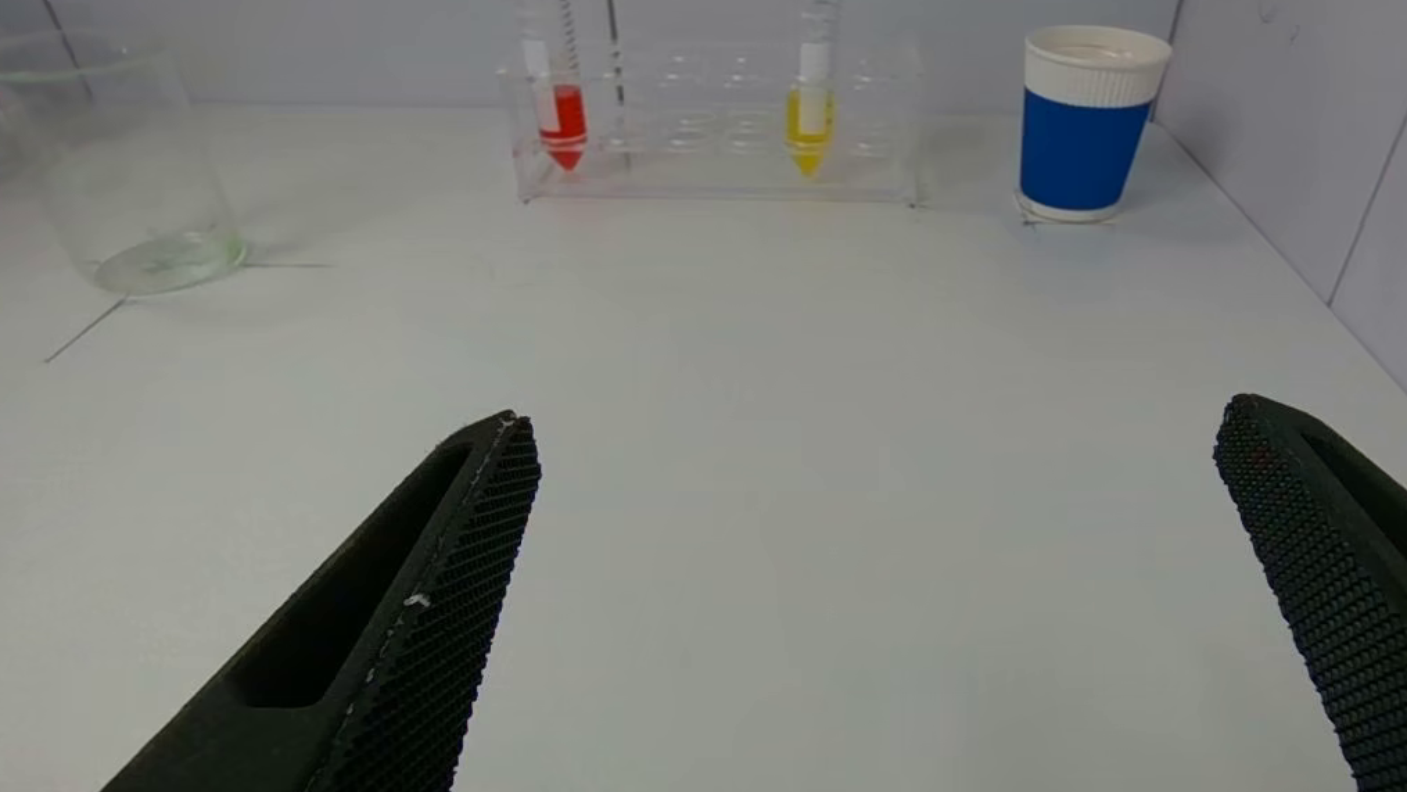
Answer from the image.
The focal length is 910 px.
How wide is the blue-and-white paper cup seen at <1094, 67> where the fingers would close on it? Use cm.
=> 6.3 cm.
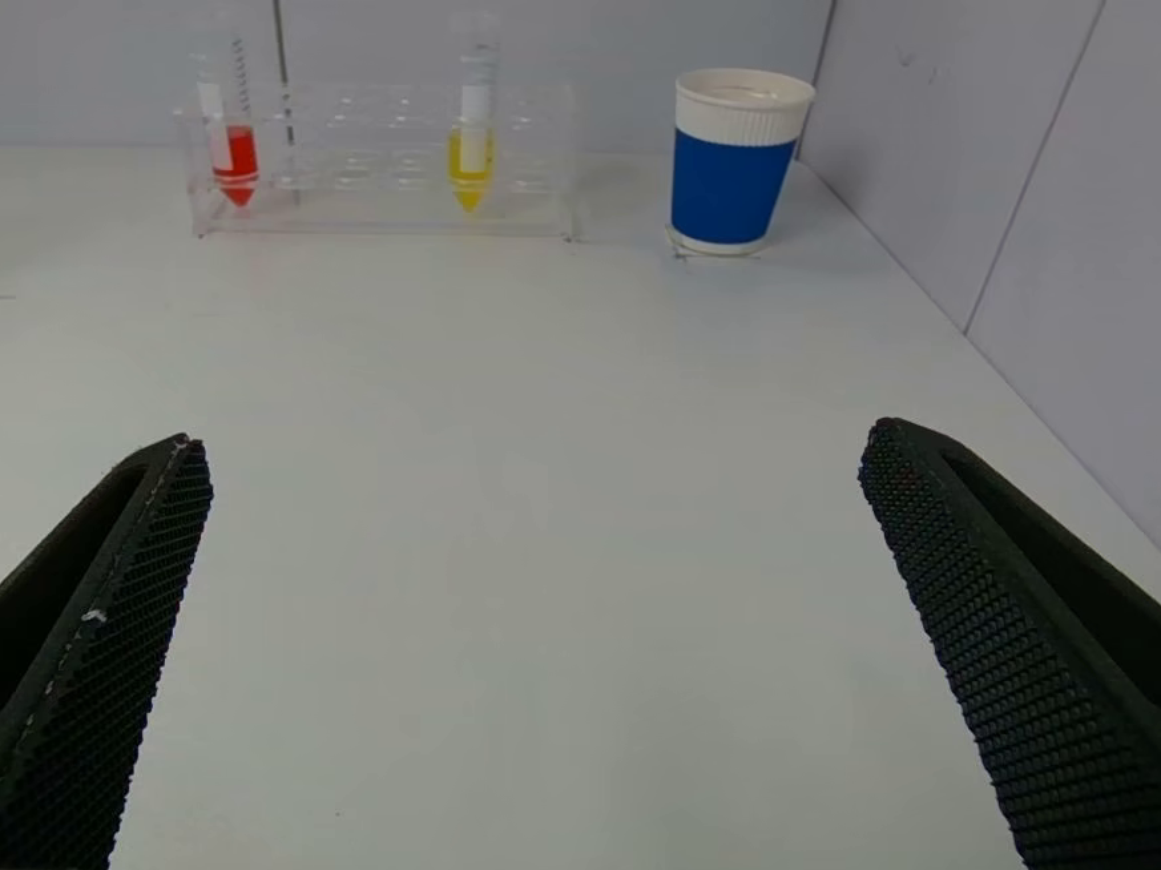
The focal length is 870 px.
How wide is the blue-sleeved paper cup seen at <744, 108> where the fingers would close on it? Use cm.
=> 6.3 cm.
